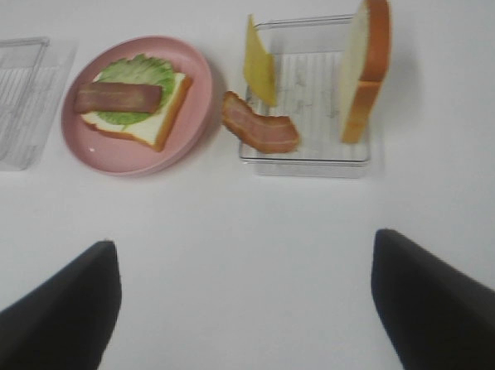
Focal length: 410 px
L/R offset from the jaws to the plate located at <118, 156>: left 142 mm
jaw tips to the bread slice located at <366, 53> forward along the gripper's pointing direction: 259 mm
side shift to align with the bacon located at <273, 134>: right 47 mm
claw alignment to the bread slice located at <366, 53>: right 114 mm, then up 28 mm
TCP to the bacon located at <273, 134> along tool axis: 349 mm
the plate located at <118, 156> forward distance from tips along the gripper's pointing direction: 384 mm
